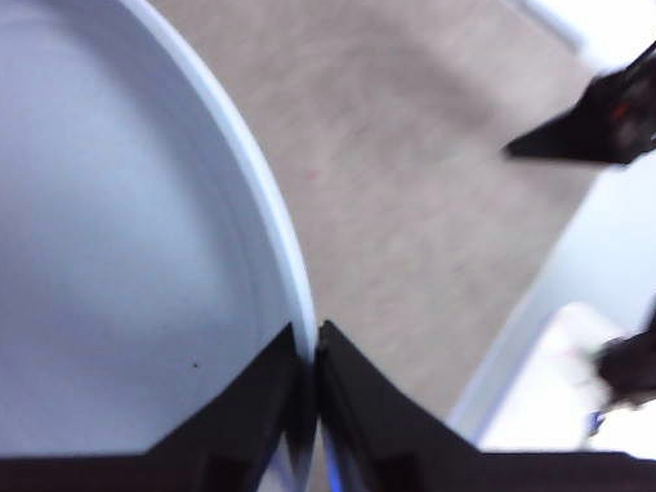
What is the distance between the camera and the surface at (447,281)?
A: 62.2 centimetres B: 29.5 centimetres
A
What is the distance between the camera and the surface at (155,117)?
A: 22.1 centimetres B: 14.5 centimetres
B
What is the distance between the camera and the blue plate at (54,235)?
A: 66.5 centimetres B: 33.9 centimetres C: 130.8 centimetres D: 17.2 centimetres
D
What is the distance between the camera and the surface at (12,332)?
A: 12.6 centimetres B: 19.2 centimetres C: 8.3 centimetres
B
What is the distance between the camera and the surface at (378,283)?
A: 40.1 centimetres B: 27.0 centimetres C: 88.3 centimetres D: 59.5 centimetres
D
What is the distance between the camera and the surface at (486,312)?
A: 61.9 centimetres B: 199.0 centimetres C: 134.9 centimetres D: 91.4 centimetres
A
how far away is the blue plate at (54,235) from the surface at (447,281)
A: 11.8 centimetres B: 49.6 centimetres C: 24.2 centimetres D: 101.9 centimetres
B
